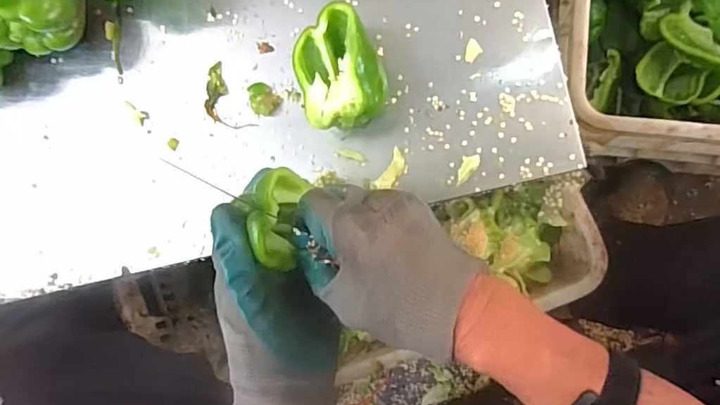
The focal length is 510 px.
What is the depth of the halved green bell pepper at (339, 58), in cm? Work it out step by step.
Endpoints: (340, 1), (340, 130)
Physical size ≈ 11.0 cm
Apparent size = 130 − 1 = 129 px
Depth = focal length × physical size / apparent size = 510 × 11.0 / 129 = 43.5 cm
